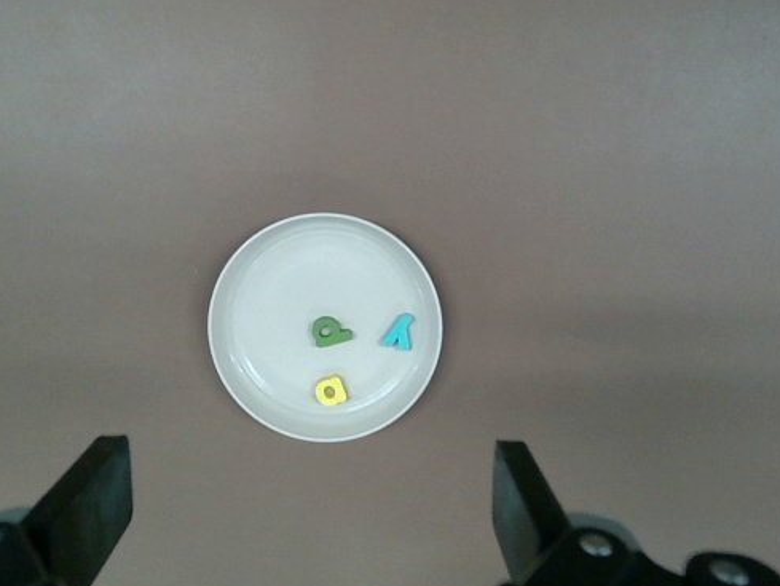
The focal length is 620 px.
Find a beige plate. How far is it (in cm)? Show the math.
Location: (271, 293)
Edge pixels: (208, 328), (442, 328)
Size in the image = 442 − 208 = 234 px
Physical size ≈ 19.9 cm
Distance = focal length × physical size / size in the image = 620 × 19.9 / 234 = 52.7 cm
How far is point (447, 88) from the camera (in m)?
0.52
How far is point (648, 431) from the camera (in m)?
0.54
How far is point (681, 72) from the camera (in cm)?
51.4
